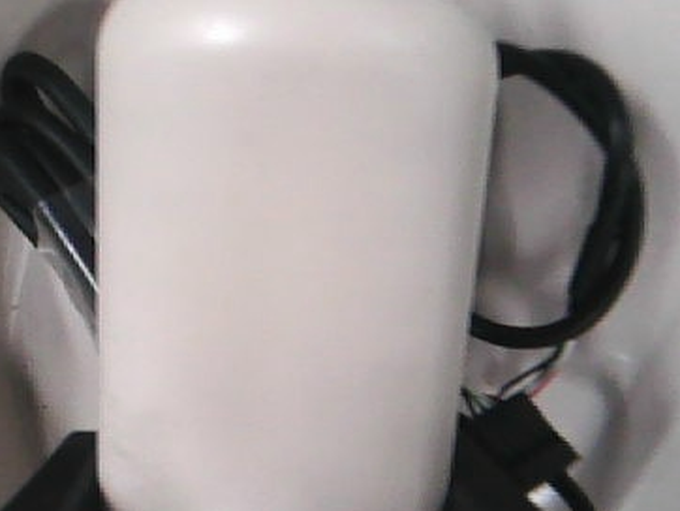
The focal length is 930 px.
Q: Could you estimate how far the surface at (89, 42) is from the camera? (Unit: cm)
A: 18.2 cm.
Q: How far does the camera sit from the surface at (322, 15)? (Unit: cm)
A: 8.6 cm.
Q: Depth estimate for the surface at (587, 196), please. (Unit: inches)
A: 6.9 in.
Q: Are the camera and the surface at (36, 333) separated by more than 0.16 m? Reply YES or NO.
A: YES.
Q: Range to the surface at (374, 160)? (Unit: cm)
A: 8.9 cm.
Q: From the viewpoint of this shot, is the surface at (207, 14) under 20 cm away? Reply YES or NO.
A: YES.
